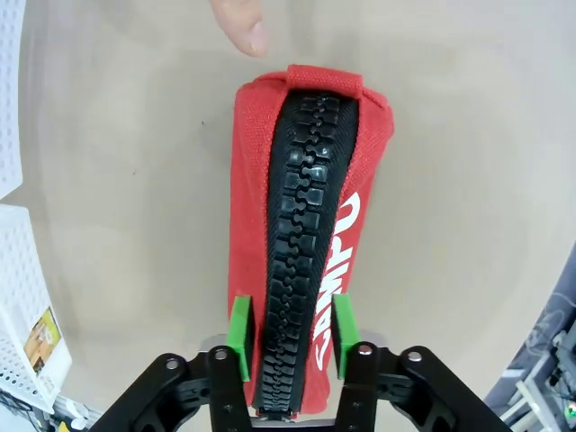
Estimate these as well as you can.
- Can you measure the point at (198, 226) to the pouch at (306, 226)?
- 13.1 cm
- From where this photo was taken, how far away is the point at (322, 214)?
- 11.0 cm
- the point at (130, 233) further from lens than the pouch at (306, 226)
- yes
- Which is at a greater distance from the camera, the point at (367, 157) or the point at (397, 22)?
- the point at (397, 22)
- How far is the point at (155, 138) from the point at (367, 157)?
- 14.7 cm
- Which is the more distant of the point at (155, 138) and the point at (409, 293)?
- the point at (409, 293)
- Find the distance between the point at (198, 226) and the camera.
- 22.3 cm
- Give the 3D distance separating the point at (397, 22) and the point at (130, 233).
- 23.4 cm
